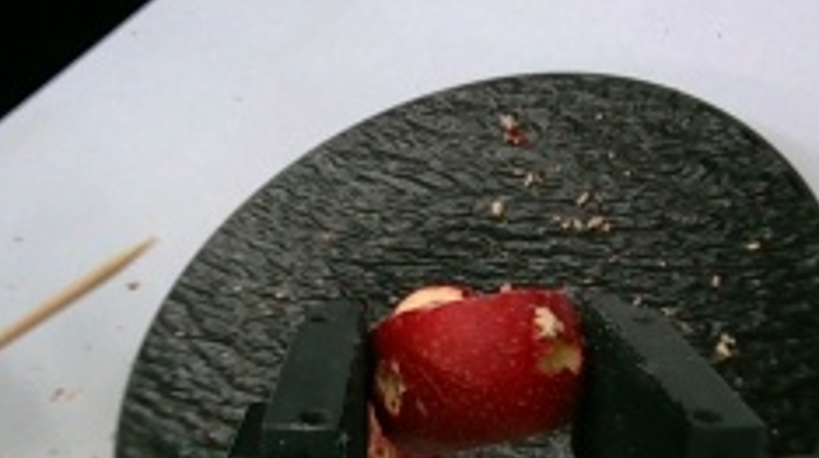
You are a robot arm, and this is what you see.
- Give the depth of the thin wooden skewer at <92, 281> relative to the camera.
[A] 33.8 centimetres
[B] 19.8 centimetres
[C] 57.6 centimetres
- [A]
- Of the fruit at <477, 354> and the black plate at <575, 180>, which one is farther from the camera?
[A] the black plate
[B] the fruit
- [A]
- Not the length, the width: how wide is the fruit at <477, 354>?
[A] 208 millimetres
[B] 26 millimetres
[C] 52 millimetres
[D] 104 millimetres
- [B]
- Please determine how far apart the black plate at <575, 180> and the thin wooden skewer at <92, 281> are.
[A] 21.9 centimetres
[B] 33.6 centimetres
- [A]
